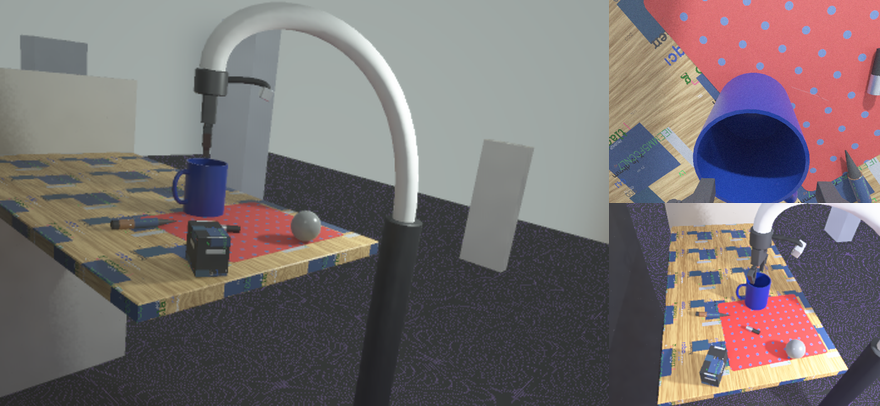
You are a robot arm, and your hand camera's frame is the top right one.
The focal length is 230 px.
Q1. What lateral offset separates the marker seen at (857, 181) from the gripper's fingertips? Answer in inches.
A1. right by 5 in

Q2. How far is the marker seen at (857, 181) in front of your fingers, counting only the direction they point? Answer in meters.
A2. 0.11 m

